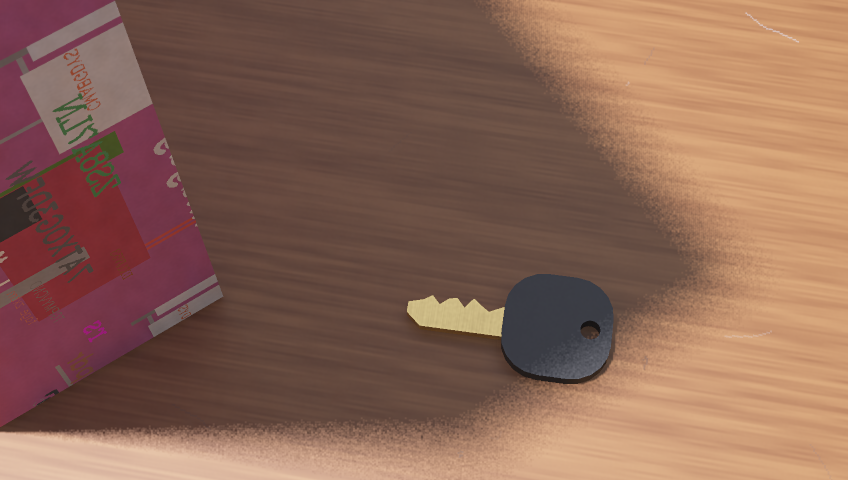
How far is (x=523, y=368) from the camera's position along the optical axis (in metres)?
0.280

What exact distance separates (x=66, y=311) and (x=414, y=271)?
0.237 ft

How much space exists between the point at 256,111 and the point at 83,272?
7.2 cm

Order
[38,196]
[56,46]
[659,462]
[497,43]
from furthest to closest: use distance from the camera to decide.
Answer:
[497,43] → [659,462] → [38,196] → [56,46]

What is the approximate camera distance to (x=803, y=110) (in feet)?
1.008

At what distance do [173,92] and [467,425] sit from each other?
0.099 m

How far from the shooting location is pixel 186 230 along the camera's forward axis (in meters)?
0.259

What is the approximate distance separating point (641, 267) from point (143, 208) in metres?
0.105

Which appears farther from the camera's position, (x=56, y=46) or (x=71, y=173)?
(x=71, y=173)

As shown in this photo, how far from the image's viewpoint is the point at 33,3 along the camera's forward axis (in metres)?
0.186

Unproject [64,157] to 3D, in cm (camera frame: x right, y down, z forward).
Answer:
(-5.5, -1.3, 21.8)

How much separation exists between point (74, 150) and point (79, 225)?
0.022 meters

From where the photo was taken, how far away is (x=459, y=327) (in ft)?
0.933

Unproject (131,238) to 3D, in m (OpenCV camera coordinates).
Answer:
(-0.051, 0.000, 0.250)

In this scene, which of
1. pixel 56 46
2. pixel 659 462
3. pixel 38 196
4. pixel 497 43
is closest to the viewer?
pixel 56 46

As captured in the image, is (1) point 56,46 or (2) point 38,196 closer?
(1) point 56,46

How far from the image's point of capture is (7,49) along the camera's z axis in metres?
0.191

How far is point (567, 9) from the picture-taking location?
0.319 metres

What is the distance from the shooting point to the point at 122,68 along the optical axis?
0.685ft

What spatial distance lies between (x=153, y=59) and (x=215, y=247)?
0.049 m

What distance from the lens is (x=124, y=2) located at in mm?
322

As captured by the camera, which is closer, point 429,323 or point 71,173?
point 71,173

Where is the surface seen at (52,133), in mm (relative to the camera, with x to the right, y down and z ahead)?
(-55, -16, 212)
